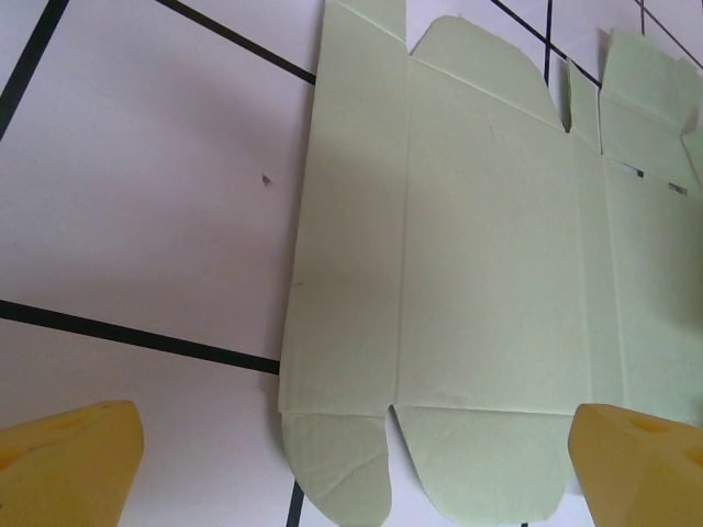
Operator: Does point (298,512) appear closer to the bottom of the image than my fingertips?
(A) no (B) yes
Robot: (B)
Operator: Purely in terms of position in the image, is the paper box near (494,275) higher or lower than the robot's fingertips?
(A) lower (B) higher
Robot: (B)
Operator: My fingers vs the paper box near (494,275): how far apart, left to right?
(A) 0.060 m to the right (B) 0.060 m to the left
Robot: (A)
